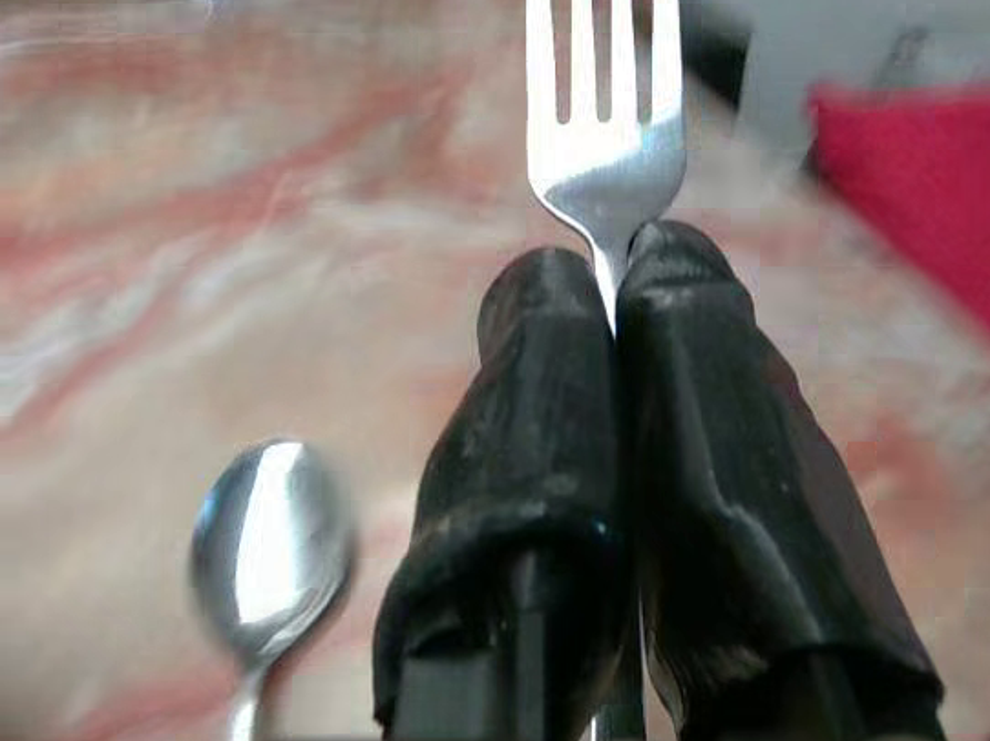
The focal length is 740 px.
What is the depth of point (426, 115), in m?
0.47
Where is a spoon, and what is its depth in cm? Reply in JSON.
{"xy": [274, 535], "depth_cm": 20.8}
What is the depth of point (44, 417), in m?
0.25
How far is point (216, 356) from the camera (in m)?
0.28
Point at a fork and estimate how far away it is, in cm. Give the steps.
Location: (607, 176)
Endpoints: (529, 125), (684, 122)
Size in pixels = √((684 − 529)² + (125 − 122)²) = 155 px
Physical size ≈ 2.3 cm
Distance = focal length × physical size / size in pixels = 740 × 2.3 / 155 = 11.0 cm
